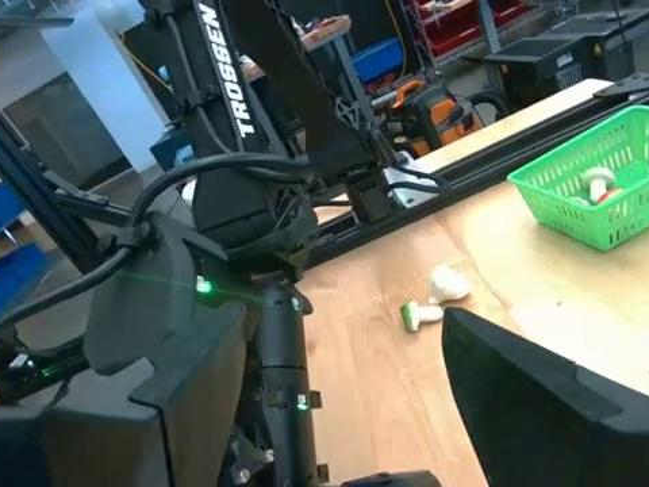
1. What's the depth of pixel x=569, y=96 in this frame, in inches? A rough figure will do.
26
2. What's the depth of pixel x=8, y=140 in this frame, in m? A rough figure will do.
0.49
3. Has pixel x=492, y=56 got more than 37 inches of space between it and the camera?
yes
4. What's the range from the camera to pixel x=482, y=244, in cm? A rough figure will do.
47
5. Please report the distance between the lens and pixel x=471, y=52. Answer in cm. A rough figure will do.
356
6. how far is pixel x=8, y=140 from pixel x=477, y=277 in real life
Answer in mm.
536
